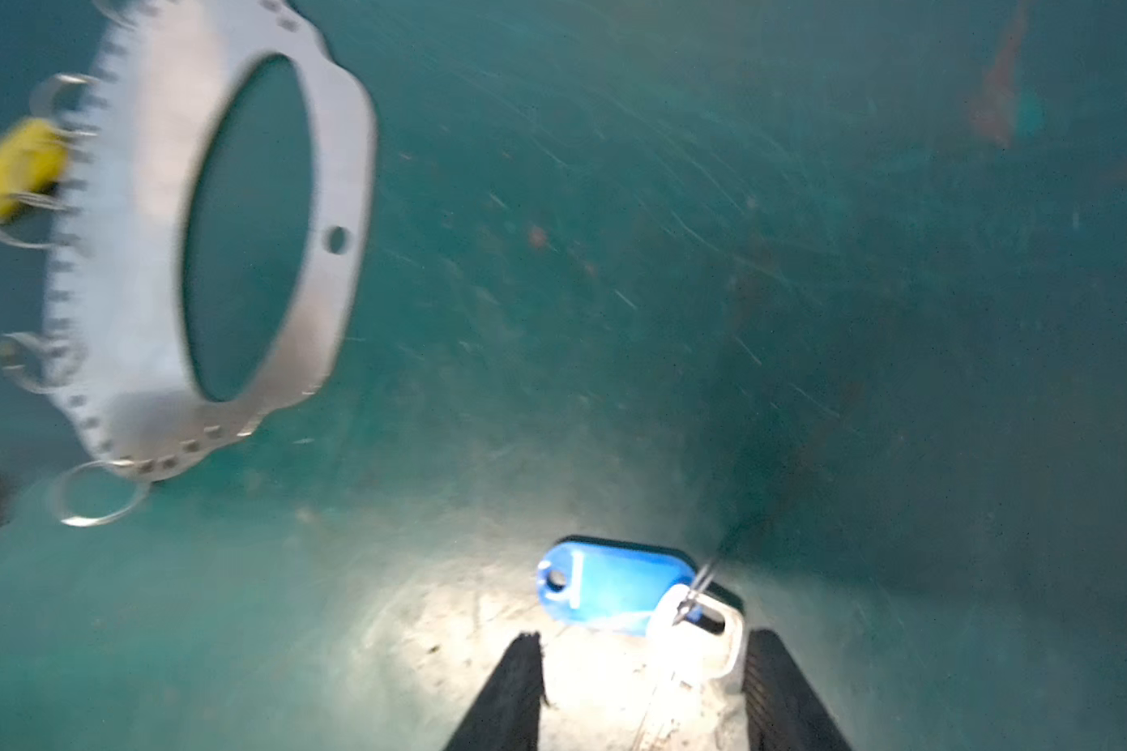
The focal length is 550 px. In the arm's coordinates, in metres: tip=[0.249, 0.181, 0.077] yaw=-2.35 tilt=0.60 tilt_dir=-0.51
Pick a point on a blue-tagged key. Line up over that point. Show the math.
Blue-tagged key: at (602, 582)
Spot straight below the gripper: (671, 558)
Offset right in the picture: about -0.021 m
Offset up in the picture: about -0.008 m
Picture right, in the arm's axes = (cos(yaw), sin(yaw)) = (cos(-2.35), sin(-2.35)) = (-0.703, -0.711)
Picture up, in the arm's axes = (-sin(yaw), cos(yaw)) = (0.711, -0.703)
Move = offset right * picture right + offset up * picture up = -0.021 * (-0.703, -0.711) + (-0.008) * (0.711, -0.703) = (0.009, 0.021) m
Target = tip + move = (0.249, 0.181) + (0.009, 0.021) = (0.258, 0.202) m
Length of the move = sqrt(0.009^2 + 0.021^2) = 0.023 m
Already lined up (within 0.02 m)? 0.023 >= 0.02, so no
